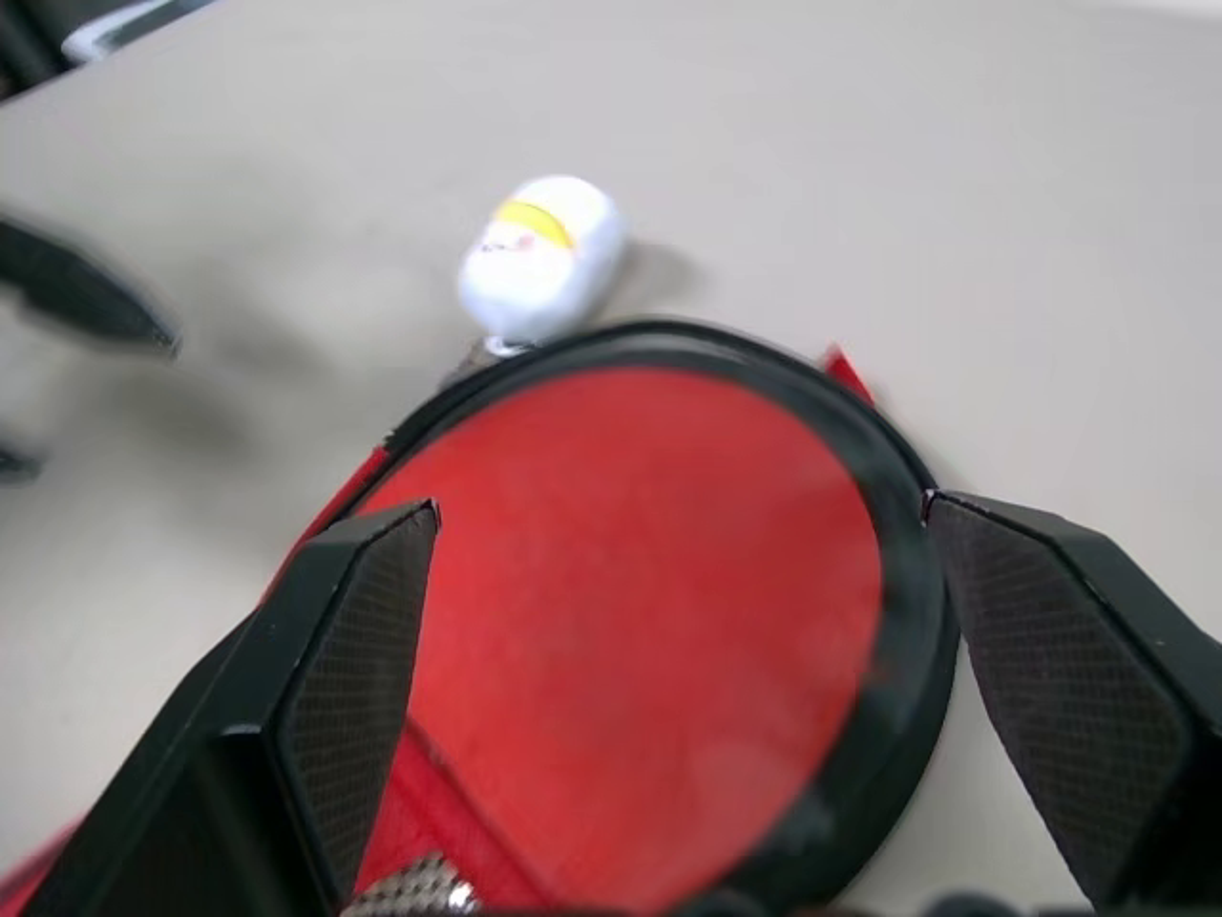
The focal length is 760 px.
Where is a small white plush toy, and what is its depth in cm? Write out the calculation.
Position in the image: (545, 258)
Opposite edges: (485, 346), (595, 188)
Apparent span = sqrt((595 - 485)**2 + (346 - 188)**2) = 193 px
Physical span ~ 7.4 cm
Depth = focal length * physical span / apparent span = 760 * 7.4 / 193 = 29.1 cm
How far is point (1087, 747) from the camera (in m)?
0.070
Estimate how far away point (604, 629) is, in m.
0.199
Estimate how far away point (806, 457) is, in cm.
22.1
